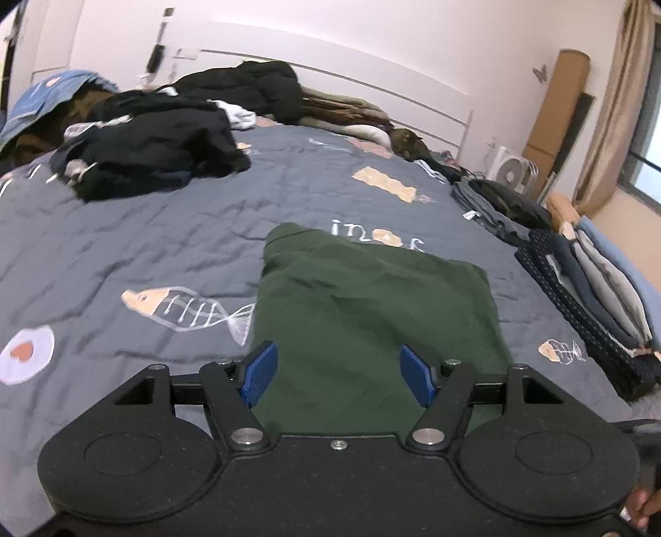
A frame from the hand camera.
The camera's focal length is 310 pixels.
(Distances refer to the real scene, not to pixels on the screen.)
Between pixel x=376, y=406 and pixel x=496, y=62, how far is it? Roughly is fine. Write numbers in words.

Seven feet

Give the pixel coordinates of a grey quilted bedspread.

x=145, y=240

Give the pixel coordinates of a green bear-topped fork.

Not visible

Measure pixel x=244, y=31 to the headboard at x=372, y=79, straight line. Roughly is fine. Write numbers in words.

Three feet

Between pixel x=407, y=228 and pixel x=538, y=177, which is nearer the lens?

Pixel x=407, y=228

